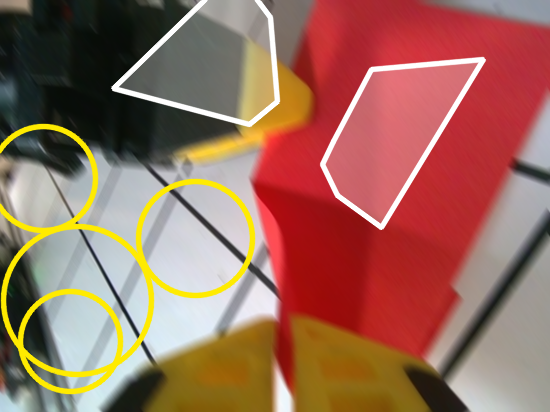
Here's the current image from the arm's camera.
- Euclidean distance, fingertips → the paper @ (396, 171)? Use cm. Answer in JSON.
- {"value_cm": 8.8}
